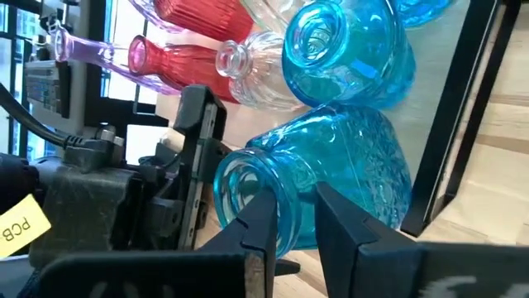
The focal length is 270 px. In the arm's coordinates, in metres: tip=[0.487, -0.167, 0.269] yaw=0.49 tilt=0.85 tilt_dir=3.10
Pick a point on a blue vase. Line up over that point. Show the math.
Blue vase: pixel (335, 147)
Spot straight below the gripper: (295, 194)
Offset right in the picture ≈ 0.001 m
Offset up in the picture ≈ 0.020 m
Picture right, in the arm's axes = (cos(yaw), sin(yaw)) = (cos(0.49), sin(0.49)) = (0.882, 0.471)
Picture up, in the arm's axes = (-sin(yaw), cos(yaw)) = (-0.471, 0.882)
Move = offset right · picture right + offset up · picture up = 0.001 · (0.882, 0.471) + 0.020 · (-0.471, 0.882) = (-0.009, 0.018) m
Goal = tip + move = (0.487, -0.167) + (-0.009, 0.018) = (0.478, -0.149) m
Length of the move = √((-0.009)² + 0.018²) = 0.02012 m
Already lined up (within 0.02 m)? 0.02012 ≥ 0.02, so no
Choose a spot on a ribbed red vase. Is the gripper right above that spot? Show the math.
Ribbed red vase: pixel (183, 63)
Spot straight below the gripper: (295, 194)
Offset right in the picture ≈ -0.171 m
Offset up in the picture ≈ 0.106 m
Picture right, in the arm's axes = (cos(yaw), sin(yaw)) = (cos(0.49), sin(0.49)) = (0.882, 0.471)
Picture up, in the arm's axes = (-sin(yaw), cos(yaw)) = (-0.471, 0.882)
Move = offset right · picture right + offset up · picture up = -0.171 · (0.882, 0.471) + 0.106 · (-0.471, 0.882) = (-0.201, 0.013) m
Goal = tip + move = (0.487, -0.167) + (-0.201, 0.013) = (0.286, -0.154) m
Length of the move = √((-0.201)² + 0.013²) = 0.201 m
Lined up (within 0.02 m)? 0.201 ≥ 0.02, so no
